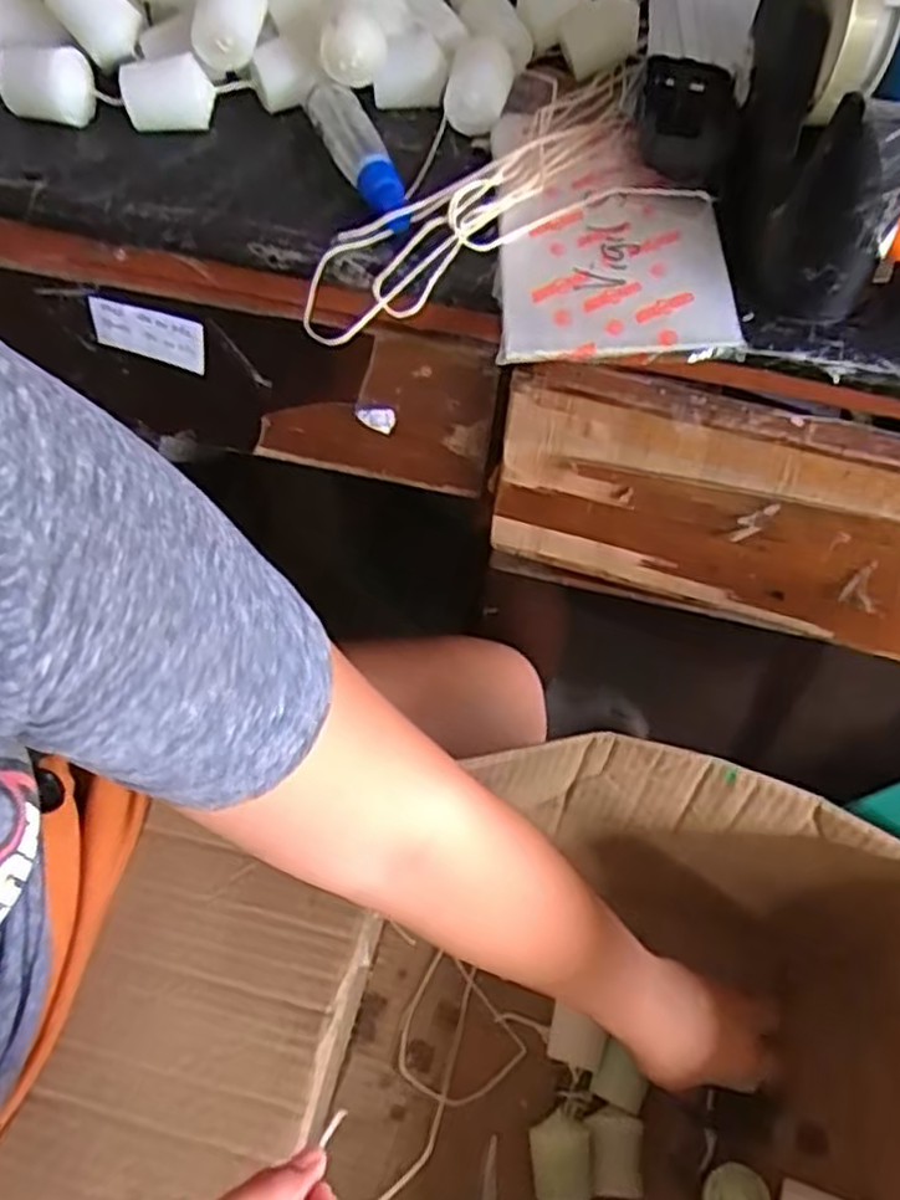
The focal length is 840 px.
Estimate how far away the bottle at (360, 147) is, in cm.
46.7
